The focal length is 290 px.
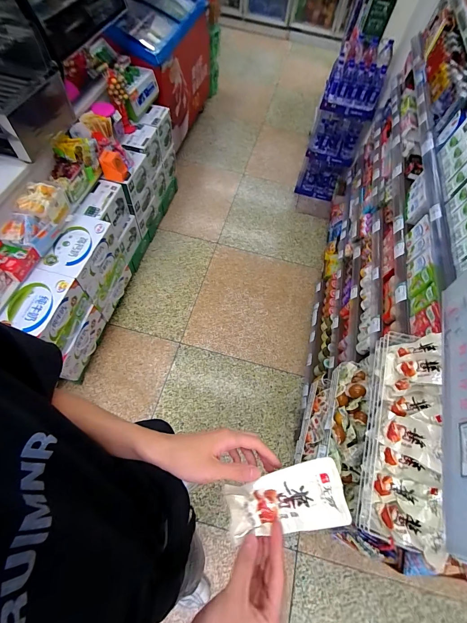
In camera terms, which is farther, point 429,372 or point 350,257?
point 350,257

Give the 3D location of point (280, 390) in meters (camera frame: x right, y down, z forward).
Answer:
(0.266, 0.448, 1.634)

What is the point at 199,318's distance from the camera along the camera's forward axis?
178.4cm

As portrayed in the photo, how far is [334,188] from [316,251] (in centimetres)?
55.8

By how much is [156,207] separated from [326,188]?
133.1 cm

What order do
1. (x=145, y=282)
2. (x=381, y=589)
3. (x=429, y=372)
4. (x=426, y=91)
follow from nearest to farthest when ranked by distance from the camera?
1. (x=429, y=372)
2. (x=426, y=91)
3. (x=381, y=589)
4. (x=145, y=282)

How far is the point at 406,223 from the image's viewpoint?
3.365ft

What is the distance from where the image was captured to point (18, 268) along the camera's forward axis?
1127 mm

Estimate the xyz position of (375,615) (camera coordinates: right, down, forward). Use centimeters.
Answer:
(60.9, 130.1, 123.3)

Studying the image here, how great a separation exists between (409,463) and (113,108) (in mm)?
1812

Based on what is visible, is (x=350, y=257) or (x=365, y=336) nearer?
(x=365, y=336)

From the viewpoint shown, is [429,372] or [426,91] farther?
[426,91]

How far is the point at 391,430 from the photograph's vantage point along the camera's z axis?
573mm

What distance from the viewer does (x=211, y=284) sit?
1.904m

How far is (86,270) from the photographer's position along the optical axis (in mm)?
1286

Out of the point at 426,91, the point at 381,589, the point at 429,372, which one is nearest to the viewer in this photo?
the point at 429,372

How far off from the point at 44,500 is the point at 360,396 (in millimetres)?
769

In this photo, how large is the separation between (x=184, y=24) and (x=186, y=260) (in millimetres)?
1675

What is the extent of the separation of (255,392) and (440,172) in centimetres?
126.0

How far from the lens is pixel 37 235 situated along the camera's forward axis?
116.5 centimetres

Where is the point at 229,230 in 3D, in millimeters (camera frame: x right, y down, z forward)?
(-28, -594, 2121)

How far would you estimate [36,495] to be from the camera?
0.900 feet

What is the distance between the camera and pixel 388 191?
4.247 feet
